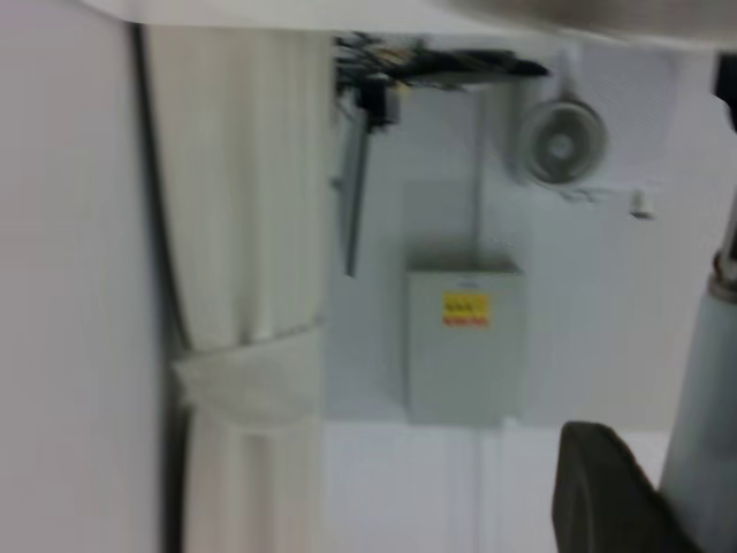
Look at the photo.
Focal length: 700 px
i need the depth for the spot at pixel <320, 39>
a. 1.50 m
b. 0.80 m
b
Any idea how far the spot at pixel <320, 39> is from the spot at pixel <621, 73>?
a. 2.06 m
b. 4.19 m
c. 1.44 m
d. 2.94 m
d
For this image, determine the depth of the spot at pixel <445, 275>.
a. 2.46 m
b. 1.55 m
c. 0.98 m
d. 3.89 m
d
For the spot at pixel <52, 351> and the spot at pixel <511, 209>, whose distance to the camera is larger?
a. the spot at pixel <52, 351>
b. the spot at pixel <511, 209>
b
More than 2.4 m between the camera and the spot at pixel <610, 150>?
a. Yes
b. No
a
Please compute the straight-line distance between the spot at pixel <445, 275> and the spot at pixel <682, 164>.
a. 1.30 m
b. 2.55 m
a
